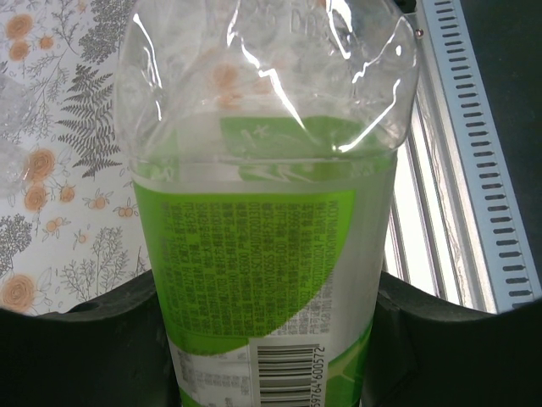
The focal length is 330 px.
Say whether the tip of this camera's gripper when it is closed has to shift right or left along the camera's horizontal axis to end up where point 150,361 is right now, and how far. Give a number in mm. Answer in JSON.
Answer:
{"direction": "left", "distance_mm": 29}

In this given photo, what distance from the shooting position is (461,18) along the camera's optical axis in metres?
0.366

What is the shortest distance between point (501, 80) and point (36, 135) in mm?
531

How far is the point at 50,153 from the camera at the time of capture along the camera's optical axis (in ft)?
1.282

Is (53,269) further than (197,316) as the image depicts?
Yes

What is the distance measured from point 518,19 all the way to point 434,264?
288mm

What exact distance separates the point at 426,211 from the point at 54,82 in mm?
464

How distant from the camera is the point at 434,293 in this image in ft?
0.986

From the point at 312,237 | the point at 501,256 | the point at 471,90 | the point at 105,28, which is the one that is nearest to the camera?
the point at 312,237

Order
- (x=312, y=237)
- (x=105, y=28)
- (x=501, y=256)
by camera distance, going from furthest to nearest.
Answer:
(x=105, y=28) > (x=501, y=256) > (x=312, y=237)

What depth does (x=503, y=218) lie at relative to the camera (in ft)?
1.015

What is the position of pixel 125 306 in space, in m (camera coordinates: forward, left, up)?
(0.075, 0.032, -0.023)

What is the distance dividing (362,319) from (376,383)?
28mm

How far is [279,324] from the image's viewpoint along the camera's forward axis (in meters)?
0.063

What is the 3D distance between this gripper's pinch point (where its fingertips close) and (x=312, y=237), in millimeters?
95

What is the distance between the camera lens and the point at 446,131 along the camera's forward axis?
33.6cm

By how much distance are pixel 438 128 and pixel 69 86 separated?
0.436 metres

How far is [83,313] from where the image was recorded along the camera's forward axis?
0.067m

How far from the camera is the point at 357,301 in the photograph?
0.214 ft

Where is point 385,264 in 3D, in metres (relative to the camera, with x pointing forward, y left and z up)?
(0.311, -0.111, -0.057)

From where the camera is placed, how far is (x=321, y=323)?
64 mm

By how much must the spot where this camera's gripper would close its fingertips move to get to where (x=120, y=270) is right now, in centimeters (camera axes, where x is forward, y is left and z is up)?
(19.3, 15.4, -5.0)

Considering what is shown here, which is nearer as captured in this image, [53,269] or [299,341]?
[299,341]

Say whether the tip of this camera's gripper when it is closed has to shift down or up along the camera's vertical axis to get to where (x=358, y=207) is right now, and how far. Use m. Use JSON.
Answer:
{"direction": "up", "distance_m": 0.018}

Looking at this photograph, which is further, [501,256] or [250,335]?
[501,256]

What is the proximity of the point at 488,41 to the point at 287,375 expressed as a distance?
0.427 m

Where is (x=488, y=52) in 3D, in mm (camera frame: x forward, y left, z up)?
(353, -237, 164)
